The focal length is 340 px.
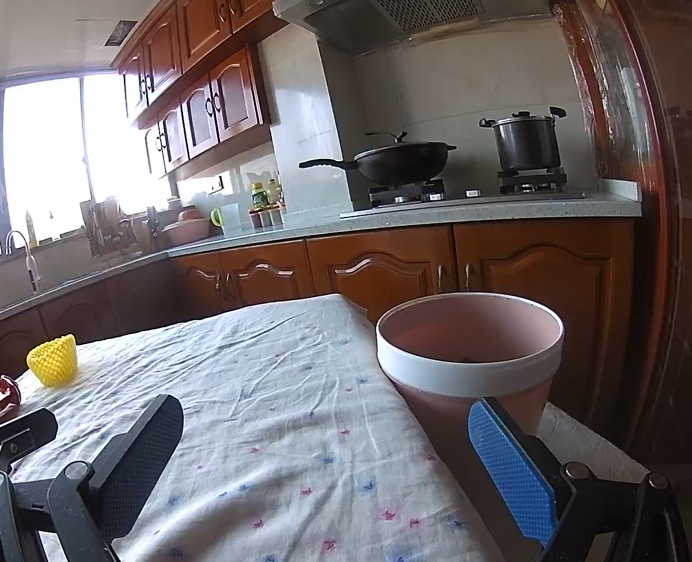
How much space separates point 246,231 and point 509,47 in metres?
1.512

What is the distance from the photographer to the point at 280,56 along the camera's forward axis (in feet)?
4.074

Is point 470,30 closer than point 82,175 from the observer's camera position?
Yes

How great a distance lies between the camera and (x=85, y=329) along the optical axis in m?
1.194

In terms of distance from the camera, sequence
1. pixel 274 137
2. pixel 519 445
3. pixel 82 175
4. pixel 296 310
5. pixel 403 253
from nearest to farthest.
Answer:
pixel 519 445, pixel 296 310, pixel 403 253, pixel 274 137, pixel 82 175

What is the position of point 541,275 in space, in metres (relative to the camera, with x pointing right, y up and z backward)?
(0.454, 0.018, -0.709)

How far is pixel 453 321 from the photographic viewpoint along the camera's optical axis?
1.445 ft

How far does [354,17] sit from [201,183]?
5.123 feet

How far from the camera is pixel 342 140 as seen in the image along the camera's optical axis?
1242mm

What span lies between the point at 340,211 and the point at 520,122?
29.58 inches

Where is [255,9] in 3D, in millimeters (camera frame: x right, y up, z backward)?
(-343, 1124, -1046)

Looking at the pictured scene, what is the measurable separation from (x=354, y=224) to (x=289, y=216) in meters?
0.629

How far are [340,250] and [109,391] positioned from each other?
738 millimetres

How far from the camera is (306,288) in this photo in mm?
1111

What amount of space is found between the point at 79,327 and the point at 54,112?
1.589m

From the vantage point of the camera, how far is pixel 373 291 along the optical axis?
976 millimetres

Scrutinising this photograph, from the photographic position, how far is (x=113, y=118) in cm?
181.6

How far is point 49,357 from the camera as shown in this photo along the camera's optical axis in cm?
38.4

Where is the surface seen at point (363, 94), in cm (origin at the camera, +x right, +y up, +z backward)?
(8.6, 82.6, -136.5)

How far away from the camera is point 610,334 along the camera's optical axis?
0.637 meters

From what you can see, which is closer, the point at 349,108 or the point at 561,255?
the point at 561,255

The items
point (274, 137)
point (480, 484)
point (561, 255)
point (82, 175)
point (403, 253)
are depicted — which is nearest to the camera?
point (480, 484)

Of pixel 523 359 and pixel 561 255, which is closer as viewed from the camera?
pixel 523 359
